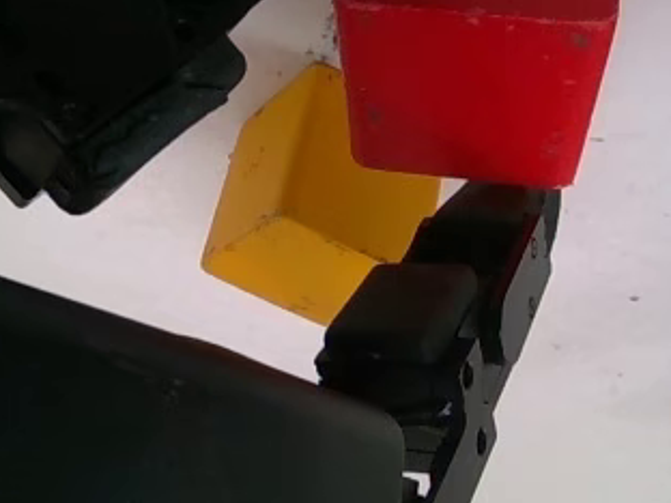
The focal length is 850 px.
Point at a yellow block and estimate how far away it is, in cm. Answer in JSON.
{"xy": [308, 218], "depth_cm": 20.7}
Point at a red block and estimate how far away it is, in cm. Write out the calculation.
Pixel: (476, 1)
Endpoints: (337, 1), (616, 17)
Apparent size = √((616 − 337)² + (17 − 1)²) = 279 px
True size ≈ 4.5 cm
Depth = focal length × true size / apparent size = 850 × 4.5 / 279 = 13.7 cm
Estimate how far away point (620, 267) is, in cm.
28.8
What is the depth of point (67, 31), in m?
0.08
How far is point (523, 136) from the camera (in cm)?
15.7
